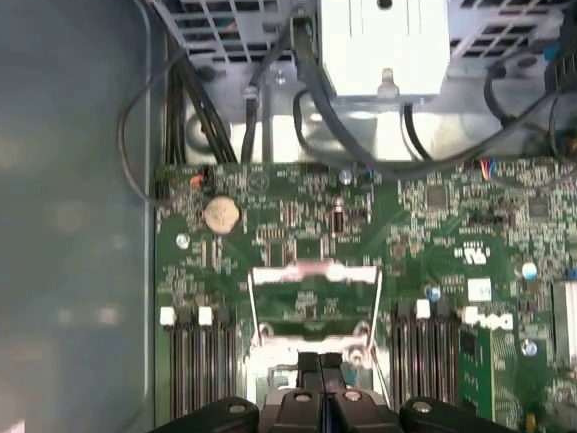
Where along the depth axis is the surface at <209, 401>, counting from the camera?
Around 21.7 centimeters.
I'd like the distance from the camera to the surface at <311, 416>.
It's 9.8 centimeters away.
How far away from the viewer does the surface at <549, 375> sit?
Around 21.7 centimeters.
Please tell me the depth of the surface at <484, 122> as seen from the camera.
24.0 centimeters from the camera.
Need depth of the surface at <464, 220> from the camera.
22.4 centimeters from the camera.
i need the depth for the surface at <484, 53>
The camera is 22.9 centimeters from the surface at <484, 53>.
What's the straight distance from the surface at <464, 220> over to the surface at <209, 401>?
Roughly 17.5 centimeters.
